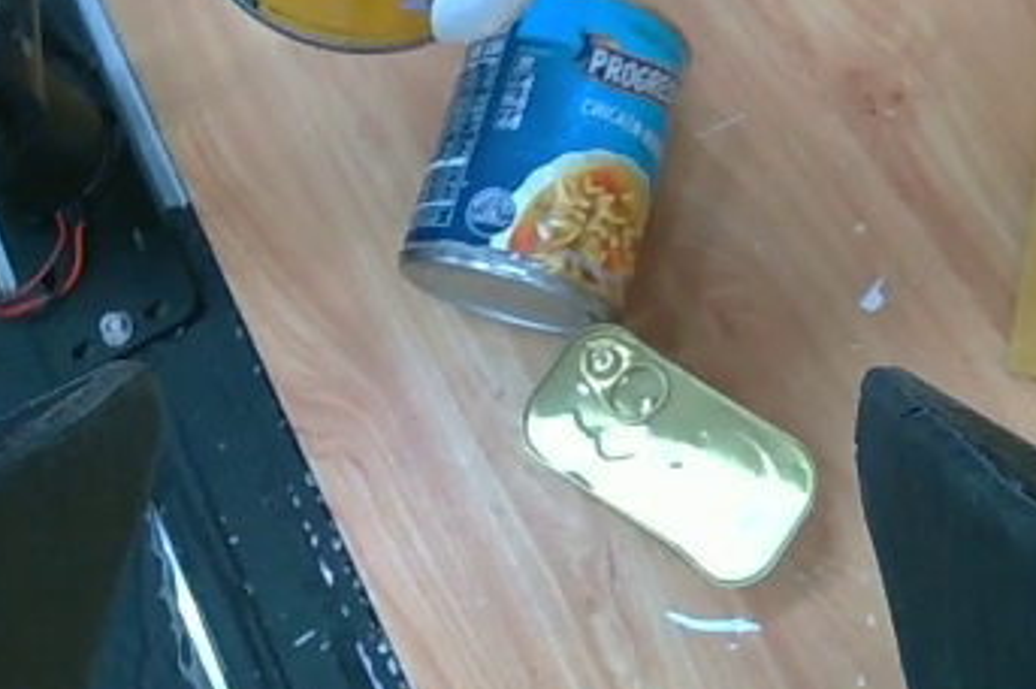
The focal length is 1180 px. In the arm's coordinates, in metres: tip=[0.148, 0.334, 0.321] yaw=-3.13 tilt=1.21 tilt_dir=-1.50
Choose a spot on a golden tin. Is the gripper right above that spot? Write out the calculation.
Golden tin: pixel (669, 457)
Going straight down, the gripper lands at: (650, 570)
Gap right in the image ≈ 0.010 m
Gap up in the image ≈ 0.034 m
Image right, in the arm's axes = (cos(yaw), sin(yaw)) = (cos(-3.13), sin(-3.13)) = (-1.000, -0.012)
Image up, in the arm's axes = (-sin(yaw), cos(yaw)) = (0.012, -1.000)
Move = gap right × image right + gap up × image up = 0.010 × (-1.000, -0.012) + 0.034 × (0.012, -1.000) = (-0.010, -0.034) m
Goal = tip + move = (0.148, 0.334) + (-0.010, -0.034) = (0.138, 0.300) m
Length of the move = √((-0.010)² + (-0.034)²) = 0.035 m
Lined up (within 0.02 m)? 0.035 ≥ 0.02, so no
